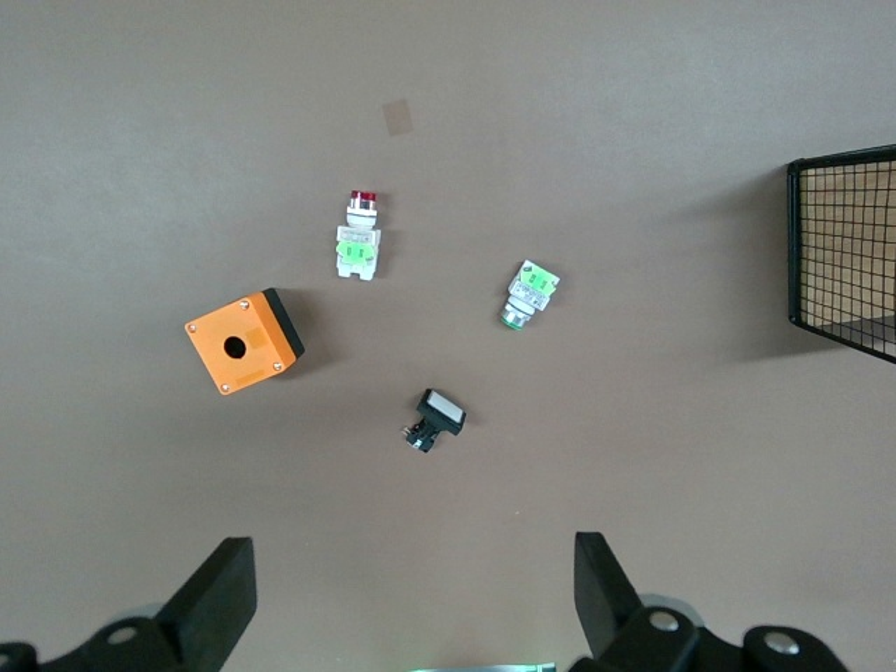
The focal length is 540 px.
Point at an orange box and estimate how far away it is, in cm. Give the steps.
Pixel: (247, 343)
Opposite edges: (203, 361), (288, 323)
Size in pixels = sqrt((288 - 203)^2 + (361 - 323)^2) = 93 px
Actual size ≈ 8.5 cm
Depth = focal length * actual size / size in pixels = 540 * 8.5 / 93 = 49.4 cm
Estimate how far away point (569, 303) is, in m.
0.545
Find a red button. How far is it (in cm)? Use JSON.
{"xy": [360, 238], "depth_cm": 51.4}
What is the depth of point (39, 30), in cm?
50.2
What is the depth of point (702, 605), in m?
0.627
